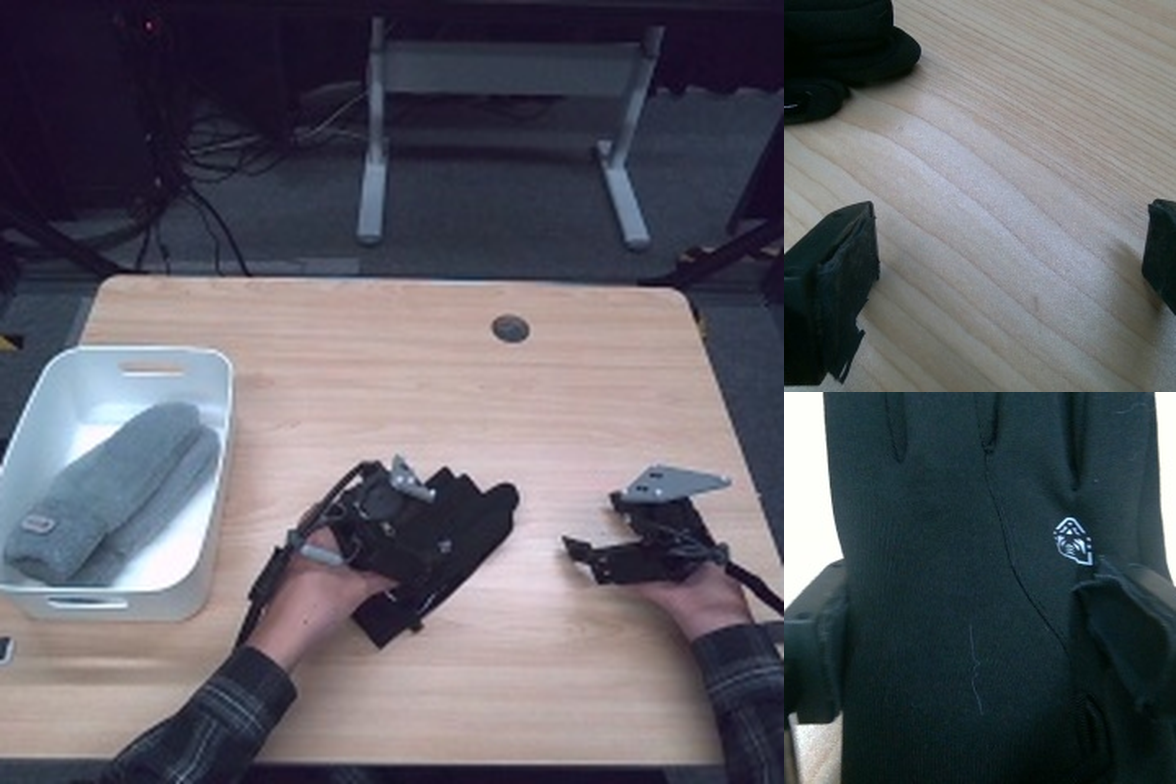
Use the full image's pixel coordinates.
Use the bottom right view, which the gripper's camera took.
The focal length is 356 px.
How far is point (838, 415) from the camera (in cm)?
10.4
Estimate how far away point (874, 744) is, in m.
0.086
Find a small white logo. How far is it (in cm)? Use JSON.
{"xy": [1074, 542], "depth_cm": 9.8}
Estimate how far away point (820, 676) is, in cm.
7.7
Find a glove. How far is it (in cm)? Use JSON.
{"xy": [970, 595], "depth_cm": 9.3}
